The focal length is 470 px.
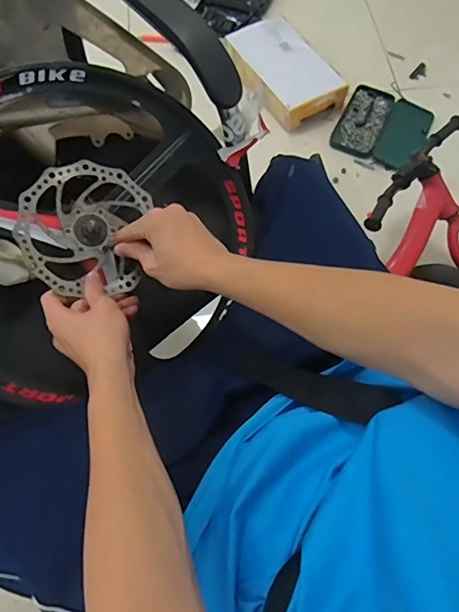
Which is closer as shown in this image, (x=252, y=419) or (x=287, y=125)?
(x=252, y=419)

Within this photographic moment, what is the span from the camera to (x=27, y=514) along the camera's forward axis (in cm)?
47.3

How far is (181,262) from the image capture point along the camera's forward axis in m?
0.451

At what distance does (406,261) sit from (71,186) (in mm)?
729

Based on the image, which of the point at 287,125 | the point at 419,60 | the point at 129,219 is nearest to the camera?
the point at 129,219

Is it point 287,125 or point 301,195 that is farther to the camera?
point 287,125

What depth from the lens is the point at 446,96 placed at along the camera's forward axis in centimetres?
139.9

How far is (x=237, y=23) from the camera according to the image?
1.519 metres

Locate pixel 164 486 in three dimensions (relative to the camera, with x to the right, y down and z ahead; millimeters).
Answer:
(-51, 142, 367)

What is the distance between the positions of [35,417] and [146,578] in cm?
29.1

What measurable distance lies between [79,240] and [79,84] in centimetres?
20.6

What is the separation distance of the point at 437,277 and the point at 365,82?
713mm

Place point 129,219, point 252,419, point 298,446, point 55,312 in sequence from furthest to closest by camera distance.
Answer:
point 129,219
point 55,312
point 252,419
point 298,446

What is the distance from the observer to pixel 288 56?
4.409 ft

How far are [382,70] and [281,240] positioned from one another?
108.4cm

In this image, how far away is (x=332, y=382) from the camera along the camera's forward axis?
40.4cm

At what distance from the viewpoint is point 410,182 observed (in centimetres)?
103.5

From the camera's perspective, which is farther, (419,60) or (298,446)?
(419,60)

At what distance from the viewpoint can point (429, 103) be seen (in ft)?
4.644

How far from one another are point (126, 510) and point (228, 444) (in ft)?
0.413

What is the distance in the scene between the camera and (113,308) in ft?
1.567

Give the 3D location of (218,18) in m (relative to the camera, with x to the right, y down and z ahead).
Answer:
(-0.034, -0.931, 1.506)

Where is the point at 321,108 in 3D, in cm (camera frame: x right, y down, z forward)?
(26.2, -56.1, 131.6)
